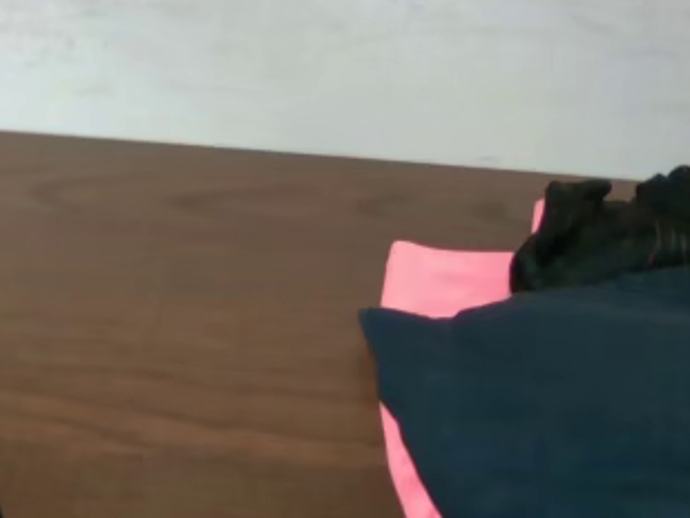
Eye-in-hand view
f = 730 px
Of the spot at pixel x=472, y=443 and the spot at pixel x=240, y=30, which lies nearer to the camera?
The spot at pixel x=472, y=443 is closer to the camera.
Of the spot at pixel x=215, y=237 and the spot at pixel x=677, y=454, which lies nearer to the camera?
The spot at pixel x=677, y=454 is closer to the camera.
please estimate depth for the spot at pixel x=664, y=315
Approximately 14.8 inches.
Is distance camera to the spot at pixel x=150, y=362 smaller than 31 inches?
yes
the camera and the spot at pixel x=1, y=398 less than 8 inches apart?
no
